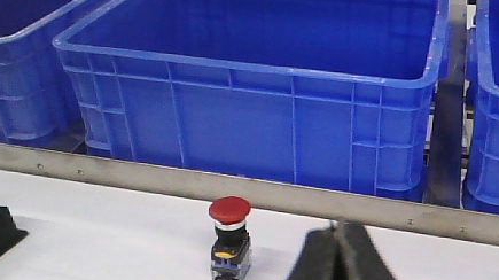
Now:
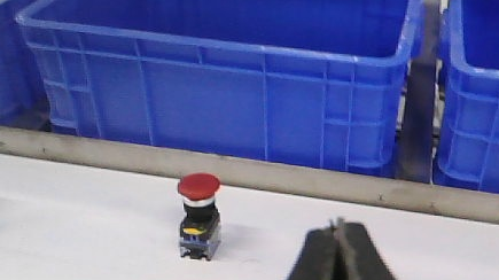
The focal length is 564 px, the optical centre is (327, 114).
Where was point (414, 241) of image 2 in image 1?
[445, 266]
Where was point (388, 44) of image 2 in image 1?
[415, 65]
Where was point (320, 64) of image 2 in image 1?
[348, 86]
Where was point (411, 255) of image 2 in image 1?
out of view
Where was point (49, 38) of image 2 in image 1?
[85, 61]
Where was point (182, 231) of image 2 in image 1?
[214, 254]
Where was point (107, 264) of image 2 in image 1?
out of view
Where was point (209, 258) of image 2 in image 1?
out of view
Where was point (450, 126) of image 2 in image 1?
[480, 150]
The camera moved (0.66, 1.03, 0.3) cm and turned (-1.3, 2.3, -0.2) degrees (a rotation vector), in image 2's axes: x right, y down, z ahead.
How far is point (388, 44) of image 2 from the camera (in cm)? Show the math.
Same point in image 1: (415, 65)
Lens distortion: small
Corrected for the turn = (415, 65) rotated by (1.3, -2.3, 0.2) degrees = (392, 53)
Shift in y = 53 - 44 = 9 px, too small to triangulate
Depth: about 84.8 cm
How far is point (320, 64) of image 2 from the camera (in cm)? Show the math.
Same point in image 1: (348, 86)
Lens distortion: small
Corrected for the turn = (348, 86) rotated by (1.3, -2.3, 0.2) degrees = (325, 73)
Shift in y = 73 - 64 = 9 px, too small to triangulate
Depth: about 55.8 cm
